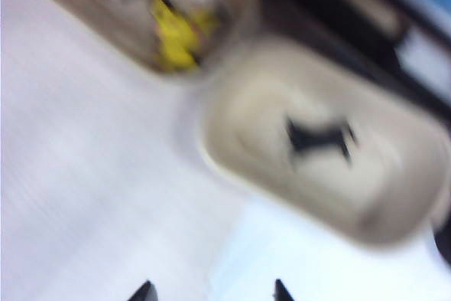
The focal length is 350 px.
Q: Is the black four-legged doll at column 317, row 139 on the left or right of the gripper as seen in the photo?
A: right
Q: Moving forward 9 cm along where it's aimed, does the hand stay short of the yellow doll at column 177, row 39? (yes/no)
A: yes
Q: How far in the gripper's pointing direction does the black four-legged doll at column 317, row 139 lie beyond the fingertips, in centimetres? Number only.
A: 19.2
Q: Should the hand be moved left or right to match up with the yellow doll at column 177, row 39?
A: left
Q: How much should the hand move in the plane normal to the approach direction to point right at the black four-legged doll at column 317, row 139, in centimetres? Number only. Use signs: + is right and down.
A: 6.2, 6.3
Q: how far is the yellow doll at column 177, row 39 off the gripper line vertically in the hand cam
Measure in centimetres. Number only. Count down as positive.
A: -0.9
